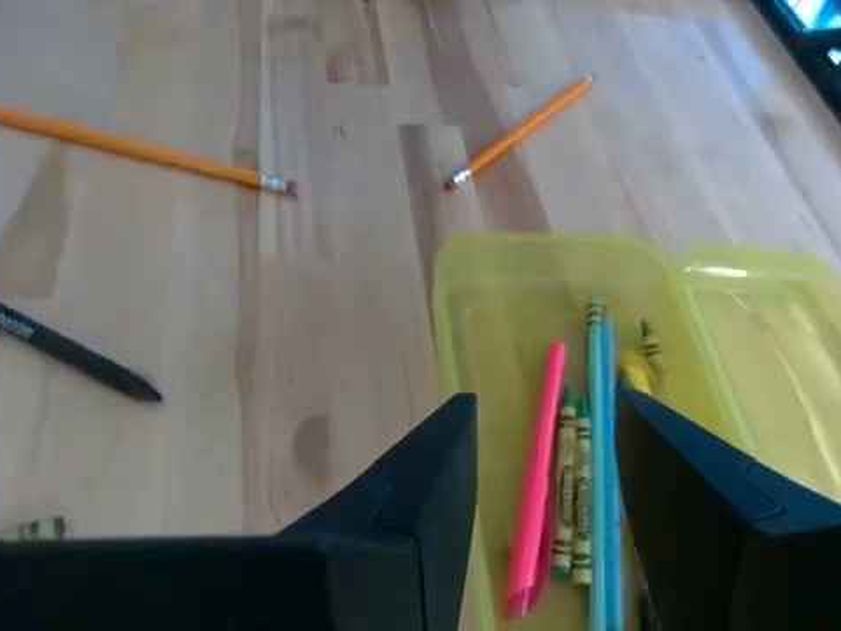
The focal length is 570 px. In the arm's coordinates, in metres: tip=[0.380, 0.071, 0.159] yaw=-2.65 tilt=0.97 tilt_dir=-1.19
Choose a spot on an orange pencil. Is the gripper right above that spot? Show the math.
Orange pencil: pixel (62, 130)
Going straight down, the gripper lands at: (451, 578)
Offset right in the image ≈ -0.234 m
Offset up in the image ≈ 0.222 m
Image right, in the arm's axes = (cos(yaw), sin(yaw)) = (cos(-2.65), sin(-2.65)) = (-0.882, -0.472)
Image up, in the arm's axes = (-sin(yaw), cos(yaw)) = (0.472, -0.882)
Move = offset right × image right + offset up × image up = -0.234 × (-0.882, -0.472) + 0.222 × (0.472, -0.882) = (0.311, -0.085) m
New position = tip + move = (0.380, 0.071) + (0.311, -0.085) = (0.691, -0.014) m
Length of the move = √(0.311² + (-0.085)²) = 0.322 m
Lined up (within 0.02 m)? 0.322 ≥ 0.02, so no
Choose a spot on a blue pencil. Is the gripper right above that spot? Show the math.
Blue pencil: pixel (594, 312)
Going straight down, the gripper lands at: (451, 578)
Offset right in the image ≈ 0.077 m
Offset up in the image ≈ 0.144 m
Image right, in the arm's axes = (cos(yaw), sin(yaw)) = (cos(-2.65), sin(-2.65)) = (-0.882, -0.472)
Image up, in the arm's axes = (-sin(yaw), cos(yaw)) = (0.472, -0.882)
Move = offset right × image right + offset up × image up = 0.077 × (-0.882, -0.472) + 0.144 × (0.472, -0.882) = (0.000, -0.163) m
New position = tip + move = (0.380, 0.071) + (0.000, -0.163) = (0.380, -0.092) m
Length of the move = √(0.000² + (-0.163)²) = 0.163 m
Lined up (within 0.02 m)? 0.163 ≥ 0.02, so no
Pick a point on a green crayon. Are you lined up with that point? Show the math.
Green crayon: pixel (568, 412)
Going straight down, the gripper lands at: (451, 578)
Offset right in the image ≈ 0.057 m
Offset up in the image ≈ 0.078 m
Image right, in the arm's axes = (cos(yaw), sin(yaw)) = (cos(-2.65), sin(-2.65)) = (-0.882, -0.472)
Image up, in the arm's axes = (-sin(yaw), cos(yaw)) = (0.472, -0.882)
Move = offset right × image right + offset up × image up = 0.057 × (-0.882, -0.472) + 0.078 × (0.472, -0.882) = (-0.013, -0.096) m
New position = tip + move = (0.380, 0.071) + (-0.013, -0.096) = (0.367, -0.025) m
Length of the move = √((-0.013)² + (-0.096)²) = 0.097 m
Lined up (within 0.02 m)? 0.097 ≥ 0.02, so no
